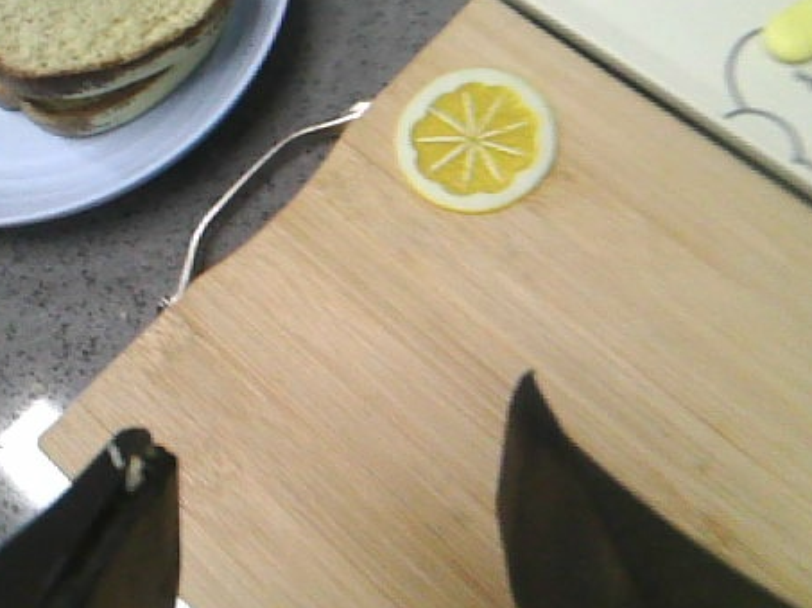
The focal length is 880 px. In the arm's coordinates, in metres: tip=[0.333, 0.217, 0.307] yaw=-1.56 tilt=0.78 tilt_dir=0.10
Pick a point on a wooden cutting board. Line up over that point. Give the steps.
Wooden cutting board: at (701, 323)
Going straight down, the gripper lands at: (391, 575)
Offset right in the image: about 0.108 m
Offset up in the image: about 0.076 m
Image right, in the arm's axes = (cos(yaw), sin(yaw)) = (cos(-1.56), sin(-1.56)) = (0.011, -1.000)
Image up, in the arm's axes = (-sin(yaw), cos(yaw)) = (1.000, 0.011)
Move = offset right * image right + offset up * image up = 0.108 * (0.011, -1.000) + 0.076 * (1.000, 0.011) = (0.077, -0.107) m
New position = tip + move = (0.333, 0.217) + (0.077, -0.107) = (0.410, 0.110) m
Distance to move = sqrt(0.077^2 + (-0.107)^2) = 0.132 m
Lined up before moving (within 0.02 m)? 0.132 >= 0.02, so no
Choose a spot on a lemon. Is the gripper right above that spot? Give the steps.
Lemon: at (477, 130)
Going straight down, the gripper lands at: (391, 575)
Offset right in the image: about 0.041 m
Offset up in the image: about 0.152 m
Image right, in the arm's axes = (cos(yaw), sin(yaw)) = (cos(-1.56), sin(-1.56)) = (0.011, -1.000)
Image up, in the arm's axes = (-sin(yaw), cos(yaw)) = (1.000, 0.011)
Move = offset right * image right + offset up * image up = 0.041 * (0.011, -1.000) + 0.152 * (1.000, 0.011) = (0.152, -0.039) m
New position = tip + move = (0.333, 0.217) + (0.152, -0.039) = (0.485, 0.178) m
Distance to move = sqrt(0.152^2 + (-0.039)^2) = 0.157 m
Lined up (within 0.02 m)? 0.157 >= 0.02, so no
